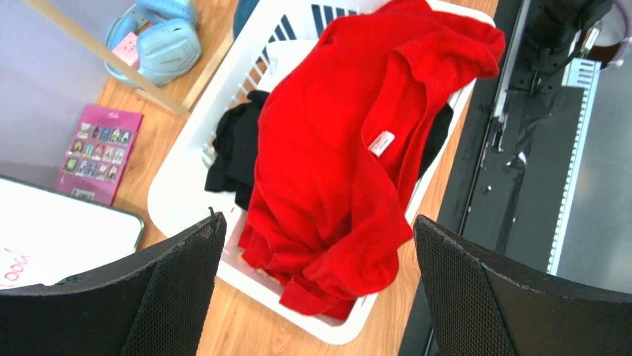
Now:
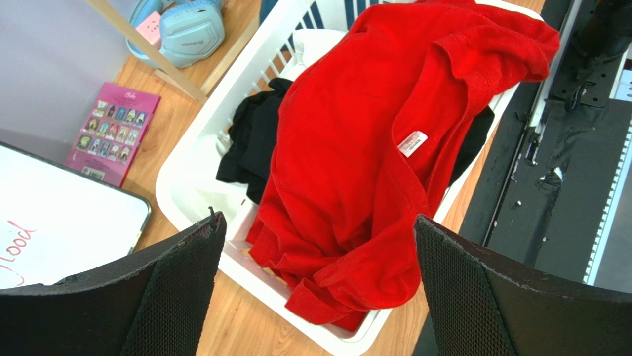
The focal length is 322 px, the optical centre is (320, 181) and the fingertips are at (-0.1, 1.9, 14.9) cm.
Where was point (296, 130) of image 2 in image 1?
[276, 138]
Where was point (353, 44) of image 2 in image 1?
[322, 55]
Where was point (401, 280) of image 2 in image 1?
[381, 267]
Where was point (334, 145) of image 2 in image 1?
[311, 150]
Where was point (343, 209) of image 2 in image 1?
[324, 208]
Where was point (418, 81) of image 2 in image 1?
[383, 85]
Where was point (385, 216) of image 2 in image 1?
[361, 211]
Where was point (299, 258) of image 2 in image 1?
[288, 257]
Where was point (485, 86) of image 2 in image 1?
[442, 86]
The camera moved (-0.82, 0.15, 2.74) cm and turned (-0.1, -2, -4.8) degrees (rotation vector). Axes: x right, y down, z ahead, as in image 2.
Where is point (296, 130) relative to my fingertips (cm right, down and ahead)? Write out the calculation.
In image 1: (276, 138)
Lens distortion: small
Without the rotation = (276, 138) rotated by (0.1, 2, 4.8) degrees = (291, 135)
Shift in x = 291 - 296 = -5 px, too small to triangulate
Depth by eye ≈ 29.9 cm
Right of the camera = (x - centre x) · depth / focal length = (296 - 320) · 29.9 / 322 = -2.2 cm
Down from the camera = (y - centre y) · depth / focal length = (130 - 181) · 29.9 / 322 = -4.7 cm
From the fingertips = (right, down, depth) - fingertips = (-2.2, -4.7, 29.9) - (-0.1, 1.9, 14.9) = (-2.1, -6.6, 15.0) cm
Between the fingers? no
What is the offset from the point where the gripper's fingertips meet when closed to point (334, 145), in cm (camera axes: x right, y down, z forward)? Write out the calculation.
In image 1: (311, 150)
Lens distortion: small
Without the rotation = (311, 150) rotated by (0.1, 2, 4.8) degrees = (325, 149)
Shift in x = 325 - 334 = -9 px, too small to triangulate
Depth by eye ≈ 29.7 cm
Right of the camera = (x - centre x) · depth / focal length = (334 - 320) · 29.7 / 322 = 1.3 cm
Down from the camera = (y - centre y) · depth / focal length = (145 - 181) · 29.7 / 322 = -3.3 cm
From the fingertips = (right, down, depth) - fingertips = (1.3, -3.3, 29.7) - (-0.1, 1.9, 14.9) = (1.4, -5.2, 14.8) cm
Between the fingers? no
